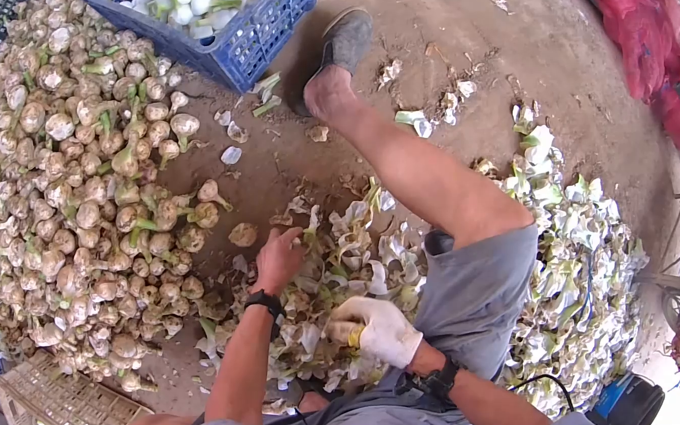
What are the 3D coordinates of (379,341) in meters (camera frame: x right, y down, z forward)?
(0.051, 0.156, 0.358)

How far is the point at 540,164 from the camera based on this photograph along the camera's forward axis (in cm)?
66.1

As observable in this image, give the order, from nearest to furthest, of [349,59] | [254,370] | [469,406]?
[469,406]
[254,370]
[349,59]

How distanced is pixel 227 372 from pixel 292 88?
0.552 meters

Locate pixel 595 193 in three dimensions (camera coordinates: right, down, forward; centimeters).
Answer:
(76.7, -6.6, 69.5)

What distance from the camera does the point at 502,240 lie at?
0.341m

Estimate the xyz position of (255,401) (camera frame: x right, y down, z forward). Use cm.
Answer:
(-10.9, 25.8, 35.7)

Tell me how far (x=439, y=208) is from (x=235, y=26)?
1.275 feet

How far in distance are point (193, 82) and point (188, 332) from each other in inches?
23.56

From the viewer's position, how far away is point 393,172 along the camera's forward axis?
0.465 meters

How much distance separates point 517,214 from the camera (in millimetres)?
345

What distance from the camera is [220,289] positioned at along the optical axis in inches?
25.45

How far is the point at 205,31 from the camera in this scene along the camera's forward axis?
1.533ft

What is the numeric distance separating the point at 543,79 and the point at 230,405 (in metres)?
1.028

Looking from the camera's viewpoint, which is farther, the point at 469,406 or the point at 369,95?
the point at 369,95

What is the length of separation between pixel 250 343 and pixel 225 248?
0.940 feet

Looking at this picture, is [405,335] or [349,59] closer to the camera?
[405,335]

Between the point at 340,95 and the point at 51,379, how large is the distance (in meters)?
1.127

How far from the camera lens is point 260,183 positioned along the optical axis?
25.30 inches

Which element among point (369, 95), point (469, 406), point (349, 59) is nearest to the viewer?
point (469, 406)

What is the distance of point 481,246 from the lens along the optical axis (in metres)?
0.371

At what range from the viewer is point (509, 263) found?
33.7 cm
